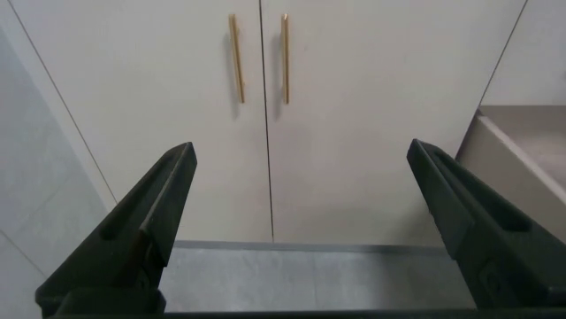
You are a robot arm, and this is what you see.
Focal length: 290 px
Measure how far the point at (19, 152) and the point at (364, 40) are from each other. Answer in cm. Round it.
approx. 64 cm
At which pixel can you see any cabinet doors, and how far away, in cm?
(265, 115), 57 cm
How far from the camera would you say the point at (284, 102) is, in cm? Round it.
approx. 52 cm
